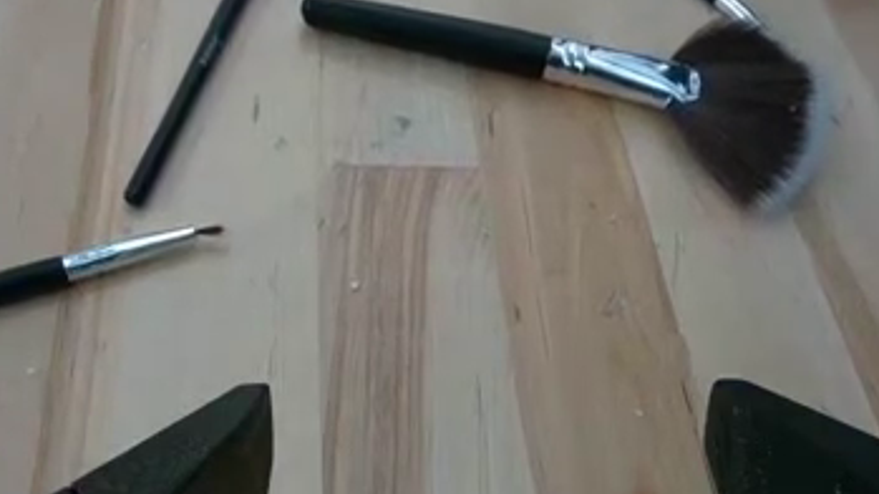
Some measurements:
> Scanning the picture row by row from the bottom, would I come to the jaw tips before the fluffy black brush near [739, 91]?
Yes.
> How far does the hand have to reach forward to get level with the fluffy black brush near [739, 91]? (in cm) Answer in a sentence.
The remaining forward travel before the fingers are even with the fluffy black brush near [739, 91] is 13.5 centimetres.
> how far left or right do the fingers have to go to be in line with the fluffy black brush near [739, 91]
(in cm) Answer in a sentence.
The lateral shift required before the jaws line up with the fluffy black brush near [739, 91] is 7.9 centimetres right.
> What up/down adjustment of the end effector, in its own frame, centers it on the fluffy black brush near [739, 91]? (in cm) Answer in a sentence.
The TCP, moving up or down in the end effector's frame to center on the fluffy black brush near [739, 91], needs to go 2.5 centimetres up.
